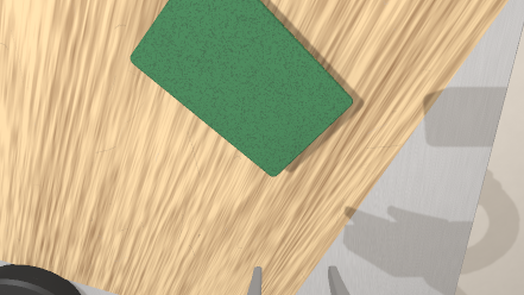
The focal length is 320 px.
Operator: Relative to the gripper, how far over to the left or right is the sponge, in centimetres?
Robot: 2.8 cm to the left to line up with the sponge.
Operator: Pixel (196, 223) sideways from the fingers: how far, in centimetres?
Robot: Approximately 7.4 cm to the left.
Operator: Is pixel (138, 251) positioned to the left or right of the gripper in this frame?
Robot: I'd say left.
